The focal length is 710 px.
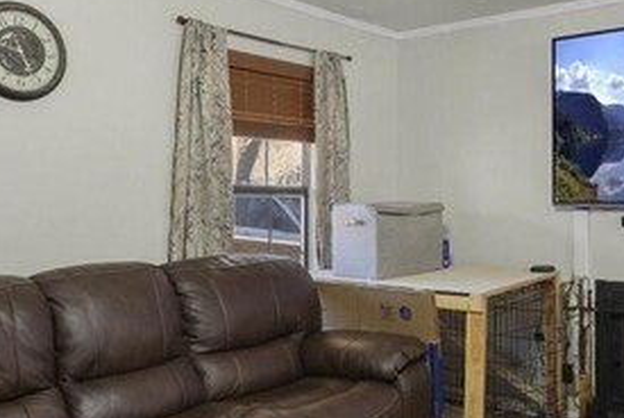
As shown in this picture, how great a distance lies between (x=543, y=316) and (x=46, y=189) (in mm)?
2618

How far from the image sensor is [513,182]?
167 inches

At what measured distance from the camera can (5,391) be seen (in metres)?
2.43

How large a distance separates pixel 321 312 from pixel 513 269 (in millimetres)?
1307

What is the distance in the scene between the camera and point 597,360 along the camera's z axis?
12.7 feet

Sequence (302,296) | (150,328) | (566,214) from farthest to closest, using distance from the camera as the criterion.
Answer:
(566,214)
(302,296)
(150,328)

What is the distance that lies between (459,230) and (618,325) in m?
1.16

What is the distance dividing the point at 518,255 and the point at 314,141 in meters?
1.43

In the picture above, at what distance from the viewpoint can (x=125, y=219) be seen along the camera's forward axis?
3.38 metres

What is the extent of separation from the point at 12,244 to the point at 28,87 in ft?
2.11

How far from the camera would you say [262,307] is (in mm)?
3163

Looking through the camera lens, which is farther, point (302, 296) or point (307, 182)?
point (307, 182)

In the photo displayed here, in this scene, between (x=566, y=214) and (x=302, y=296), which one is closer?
(x=302, y=296)

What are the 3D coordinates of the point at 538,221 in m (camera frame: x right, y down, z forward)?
(1.37, 0.07, 4.14)

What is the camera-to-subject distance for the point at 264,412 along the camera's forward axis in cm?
256

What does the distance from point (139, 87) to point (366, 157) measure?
1.70 meters

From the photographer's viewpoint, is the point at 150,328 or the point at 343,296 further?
the point at 343,296

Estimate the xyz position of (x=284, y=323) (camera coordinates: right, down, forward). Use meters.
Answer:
(-0.11, 0.52, 3.24)

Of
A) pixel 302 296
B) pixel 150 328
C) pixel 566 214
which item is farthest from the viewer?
pixel 566 214

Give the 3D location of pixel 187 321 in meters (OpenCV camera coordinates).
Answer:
(-0.50, 0.46, 2.96)

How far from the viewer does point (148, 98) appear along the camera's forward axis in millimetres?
3462

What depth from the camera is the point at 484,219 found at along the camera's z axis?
14.5ft

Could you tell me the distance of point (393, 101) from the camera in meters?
4.85
